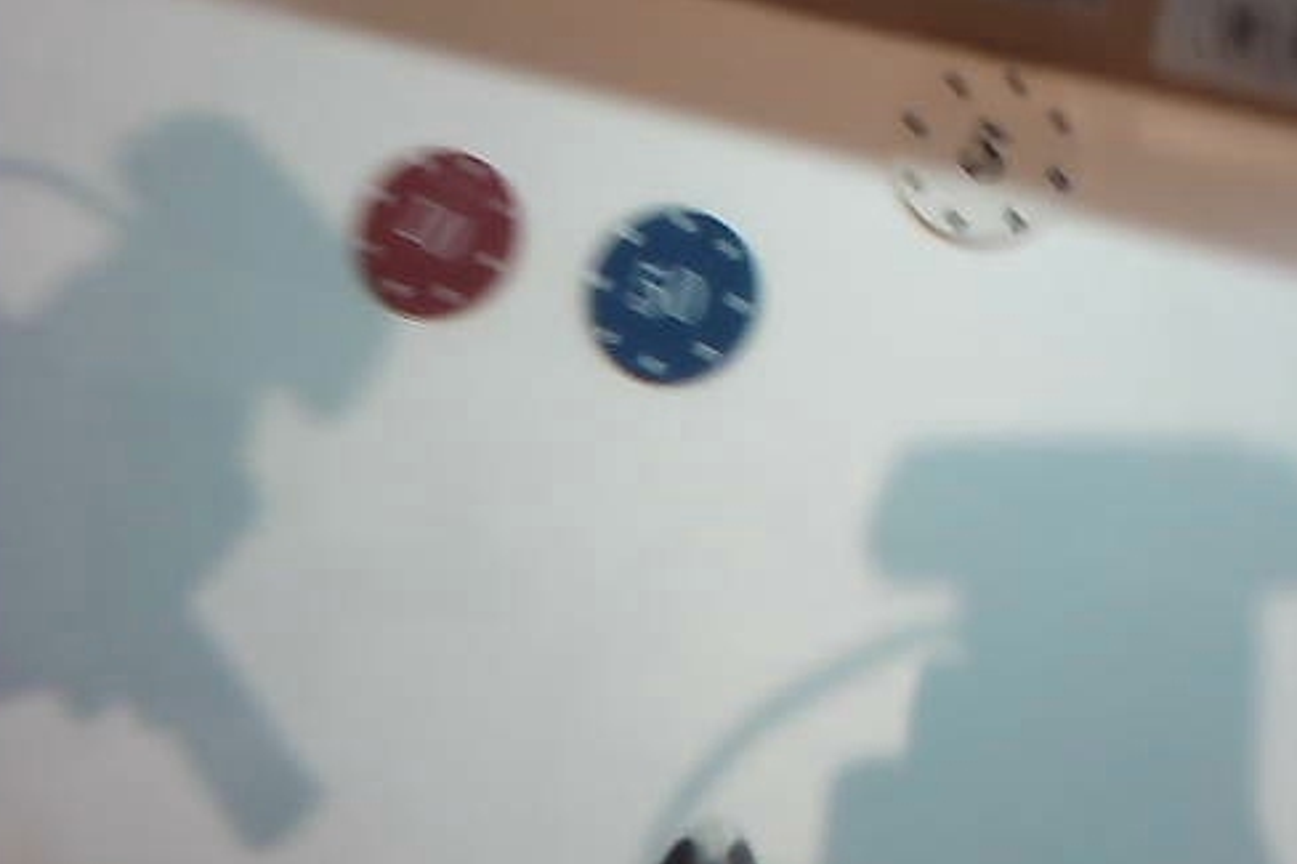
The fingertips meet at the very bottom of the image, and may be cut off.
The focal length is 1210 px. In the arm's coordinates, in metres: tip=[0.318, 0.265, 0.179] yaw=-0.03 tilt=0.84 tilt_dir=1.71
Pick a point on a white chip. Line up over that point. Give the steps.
White chip: at (987, 174)
Spot straight below the gripper: (919, 773)
Gap right in the image ≈ 0.015 m
Gap up in the image ≈ 0.121 m
Image right, in the arm's axes = (cos(yaw), sin(yaw)) = (cos(-0.03), sin(-0.03)) = (1.000, -0.030)
Image up, in the arm's axes = (-sin(yaw), cos(yaw)) = (0.030, 1.000)
Move = gap right * image right + gap up * image up = 0.015 * (1.000, -0.030) + 0.121 * (0.030, 1.000) = (0.019, 0.121) m
New position = tip + move = (0.318, 0.265) + (0.019, 0.121) = (0.337, 0.386) m
Distance to move = sqrt(0.019^2 + 0.121^2) = 0.122 m
Already lined up (within 0.02 m)? 0.122 >= 0.02, so no
